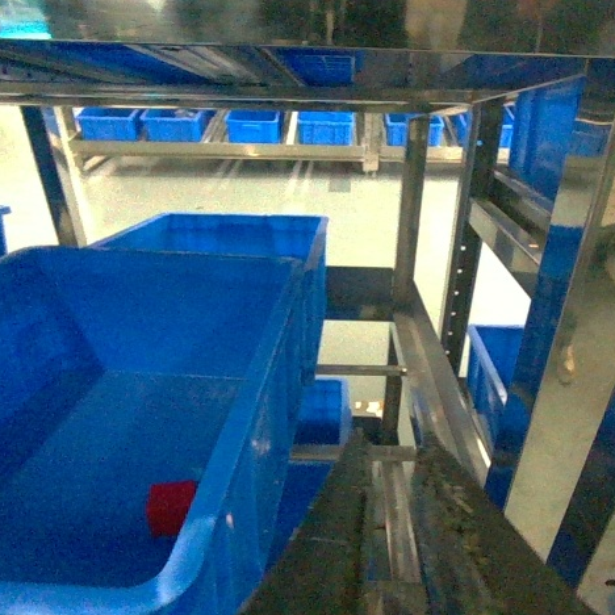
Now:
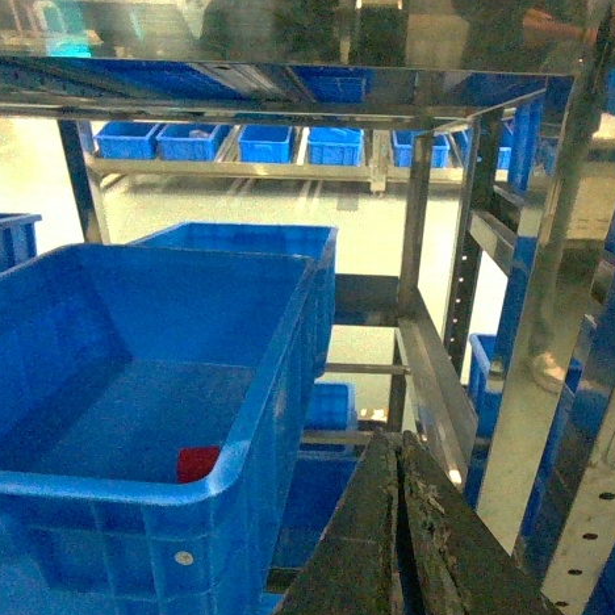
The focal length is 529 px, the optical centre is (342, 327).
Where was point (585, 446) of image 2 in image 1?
[614, 487]
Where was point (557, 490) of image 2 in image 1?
[577, 531]
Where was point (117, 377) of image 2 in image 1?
[87, 393]
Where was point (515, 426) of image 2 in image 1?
[537, 481]
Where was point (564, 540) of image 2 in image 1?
[584, 587]
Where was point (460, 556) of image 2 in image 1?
on the gripper
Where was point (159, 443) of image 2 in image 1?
[131, 471]
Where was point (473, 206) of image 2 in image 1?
[473, 194]
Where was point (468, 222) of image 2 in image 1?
[467, 211]
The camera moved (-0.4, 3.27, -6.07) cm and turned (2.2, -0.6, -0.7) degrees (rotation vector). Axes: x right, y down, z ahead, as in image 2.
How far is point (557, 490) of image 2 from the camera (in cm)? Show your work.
Same point in image 1: (577, 531)
Lens distortion: small
With the camera's turn undone = (577, 531) rotated by (-2.2, 0.6, 0.7) degrees = (585, 559)
Shift in y = 559 - 490 = 69 px
Pixels from centre = 559 - 327 = 232 px
Depth = (focal length * move down - pixels from centre * move ahead) / shift = (529 * 3.27 - 232 * (-6.07)) / 69 = (1729.83 - (-1408.24)) / 69 = 3138.07 / 69 = 45.5 cm
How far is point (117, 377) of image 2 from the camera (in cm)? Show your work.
Same point in image 1: (87, 393)
Lens distortion: small
With the camera's turn undone = (87, 393) rotated by (-2.2, 0.6, 0.7) degrees = (92, 410)
Shift in y = 410 - 377 = 33 px
Pixels from centre = 410 - 327 = 83 px
Depth = (focal length * move down - pixels from centre * move ahead) / shift = (529 * 3.27 - 83 * (-6.07)) / 33 = (1729.83 - (-503.81)) / 33 = 2233.64 / 33 = 67.7 cm
